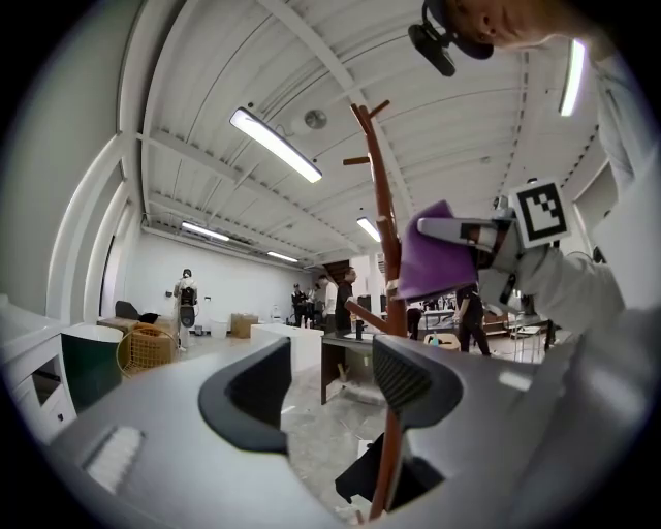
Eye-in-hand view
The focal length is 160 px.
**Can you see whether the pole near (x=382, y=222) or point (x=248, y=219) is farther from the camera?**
Point (x=248, y=219).

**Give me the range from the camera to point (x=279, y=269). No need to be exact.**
5.38 m.

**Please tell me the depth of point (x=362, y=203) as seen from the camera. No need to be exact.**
2.76 m.

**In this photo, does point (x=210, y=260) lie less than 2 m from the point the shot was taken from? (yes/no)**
No.

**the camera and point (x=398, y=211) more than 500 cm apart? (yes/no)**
No.

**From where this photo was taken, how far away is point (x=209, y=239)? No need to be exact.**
3.65 m.

